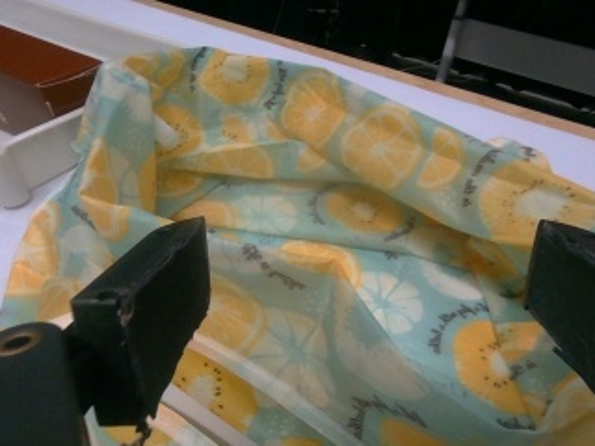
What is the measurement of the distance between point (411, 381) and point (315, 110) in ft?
0.572

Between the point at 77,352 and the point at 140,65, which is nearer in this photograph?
the point at 77,352

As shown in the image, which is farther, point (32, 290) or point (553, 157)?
point (553, 157)

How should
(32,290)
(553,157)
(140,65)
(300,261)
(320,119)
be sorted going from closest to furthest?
(300,261) → (32,290) → (140,65) → (320,119) → (553,157)

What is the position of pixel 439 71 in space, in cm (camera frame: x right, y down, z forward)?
(60.8, -64.7, 167.9)

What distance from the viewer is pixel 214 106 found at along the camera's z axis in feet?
0.895

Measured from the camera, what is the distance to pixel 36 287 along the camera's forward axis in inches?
7.86

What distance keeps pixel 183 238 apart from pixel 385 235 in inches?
6.86

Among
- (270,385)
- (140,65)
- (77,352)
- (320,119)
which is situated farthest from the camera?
(320,119)

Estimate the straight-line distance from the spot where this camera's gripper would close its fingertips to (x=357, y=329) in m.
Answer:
0.039

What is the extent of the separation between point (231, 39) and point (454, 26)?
4.574 ft

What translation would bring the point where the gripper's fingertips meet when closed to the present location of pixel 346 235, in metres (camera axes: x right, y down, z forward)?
(0.013, 0.001, 0.132)

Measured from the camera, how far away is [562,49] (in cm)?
143.4

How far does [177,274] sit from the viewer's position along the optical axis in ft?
0.262

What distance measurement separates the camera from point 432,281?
225 mm

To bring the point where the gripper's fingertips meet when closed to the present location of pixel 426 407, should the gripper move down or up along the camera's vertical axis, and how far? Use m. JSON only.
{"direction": "down", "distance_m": 0.058}

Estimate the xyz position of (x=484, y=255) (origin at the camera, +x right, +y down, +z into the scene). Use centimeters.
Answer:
(10.8, 1.9, 22.6)

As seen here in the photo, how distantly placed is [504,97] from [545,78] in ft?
1.234

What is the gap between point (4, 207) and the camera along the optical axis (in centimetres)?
25.5

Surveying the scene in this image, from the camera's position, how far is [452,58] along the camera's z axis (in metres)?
1.629

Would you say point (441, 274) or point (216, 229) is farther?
point (216, 229)

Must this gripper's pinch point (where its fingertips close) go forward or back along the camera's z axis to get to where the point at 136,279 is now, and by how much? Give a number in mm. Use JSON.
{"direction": "back", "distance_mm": 42}

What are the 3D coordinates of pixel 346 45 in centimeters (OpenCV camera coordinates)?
(25.7, -91.7, 206.6)

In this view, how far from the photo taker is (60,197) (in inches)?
8.56

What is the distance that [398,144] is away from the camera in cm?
21.6

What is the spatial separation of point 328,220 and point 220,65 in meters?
0.121

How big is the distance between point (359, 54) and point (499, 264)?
82.03 inches
